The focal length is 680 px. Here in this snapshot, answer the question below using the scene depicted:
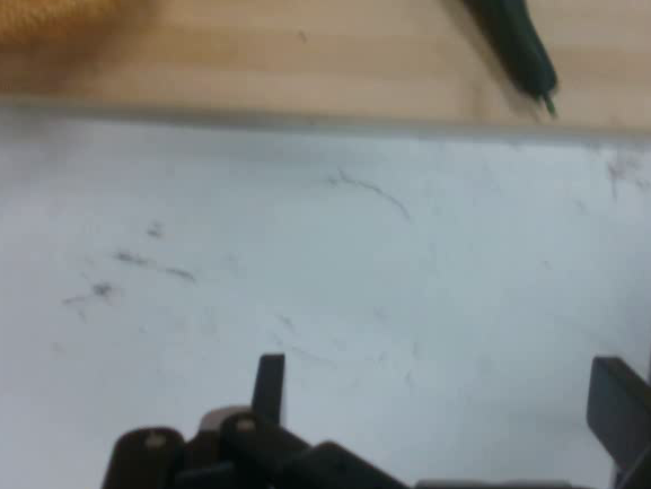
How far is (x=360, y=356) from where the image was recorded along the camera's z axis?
38.7 cm

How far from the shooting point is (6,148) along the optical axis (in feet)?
1.27

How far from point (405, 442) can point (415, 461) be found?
0.038 ft

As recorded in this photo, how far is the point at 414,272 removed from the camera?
394mm

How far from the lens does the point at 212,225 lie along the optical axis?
39.1 cm

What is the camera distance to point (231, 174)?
0.40 meters

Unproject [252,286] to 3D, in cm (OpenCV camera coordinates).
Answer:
(-4.2, 2.4, 38.8)

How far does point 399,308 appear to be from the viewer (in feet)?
1.28

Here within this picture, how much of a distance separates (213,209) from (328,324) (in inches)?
3.68

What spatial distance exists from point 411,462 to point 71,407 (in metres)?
0.19

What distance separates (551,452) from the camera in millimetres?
386

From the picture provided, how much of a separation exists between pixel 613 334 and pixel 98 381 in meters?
0.29

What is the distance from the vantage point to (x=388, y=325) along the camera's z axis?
38.9cm

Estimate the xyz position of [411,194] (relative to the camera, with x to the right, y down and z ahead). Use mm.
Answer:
(50, -29, 399)
